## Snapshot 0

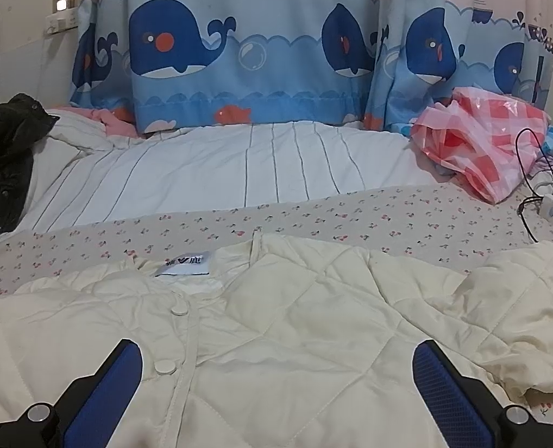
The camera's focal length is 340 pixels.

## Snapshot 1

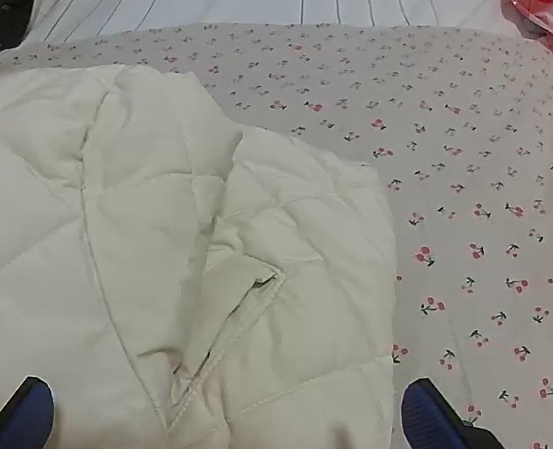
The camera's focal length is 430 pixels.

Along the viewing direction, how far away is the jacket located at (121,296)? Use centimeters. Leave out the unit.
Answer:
15.3
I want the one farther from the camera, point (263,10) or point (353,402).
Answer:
point (263,10)
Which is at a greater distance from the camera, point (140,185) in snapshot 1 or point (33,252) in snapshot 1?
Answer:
point (140,185) in snapshot 1
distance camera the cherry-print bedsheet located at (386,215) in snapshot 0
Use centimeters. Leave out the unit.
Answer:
50.6
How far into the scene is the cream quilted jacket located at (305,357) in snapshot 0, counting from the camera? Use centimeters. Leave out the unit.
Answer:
25.4
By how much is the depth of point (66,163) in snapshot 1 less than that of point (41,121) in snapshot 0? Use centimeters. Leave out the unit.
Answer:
45.2
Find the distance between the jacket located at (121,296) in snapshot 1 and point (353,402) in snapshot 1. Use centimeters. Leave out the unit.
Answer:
10.6
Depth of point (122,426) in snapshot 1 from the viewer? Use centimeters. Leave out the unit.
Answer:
12.7
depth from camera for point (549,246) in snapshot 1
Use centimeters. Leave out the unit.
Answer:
31.7
